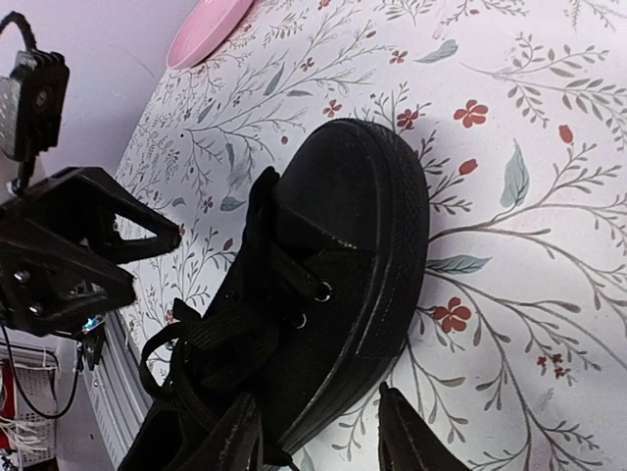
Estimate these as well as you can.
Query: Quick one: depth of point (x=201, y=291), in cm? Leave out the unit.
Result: 24.5
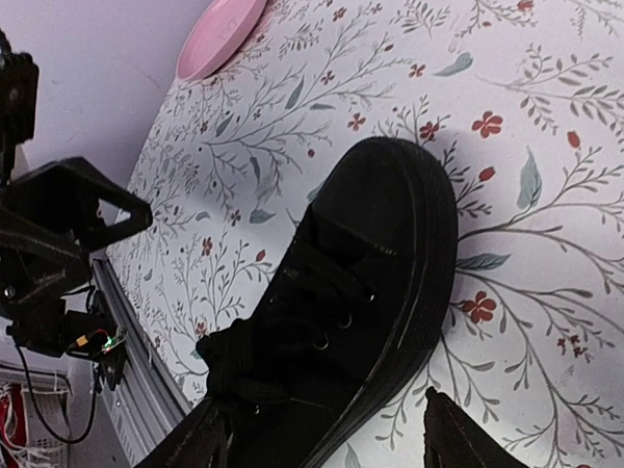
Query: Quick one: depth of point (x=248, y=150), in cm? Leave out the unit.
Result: 31.7
